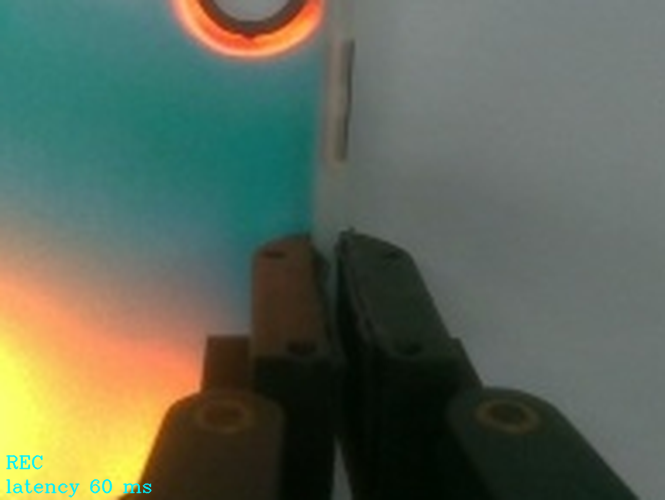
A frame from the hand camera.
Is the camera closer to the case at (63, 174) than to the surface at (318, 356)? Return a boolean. false
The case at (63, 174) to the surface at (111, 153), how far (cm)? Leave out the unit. 0.7
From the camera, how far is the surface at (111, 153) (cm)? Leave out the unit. 9.3
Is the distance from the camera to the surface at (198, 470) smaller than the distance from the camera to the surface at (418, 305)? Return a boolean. true
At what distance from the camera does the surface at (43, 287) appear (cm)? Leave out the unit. 9.7
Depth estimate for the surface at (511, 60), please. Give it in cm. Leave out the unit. 10.8
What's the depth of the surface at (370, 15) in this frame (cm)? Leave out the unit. 10.7
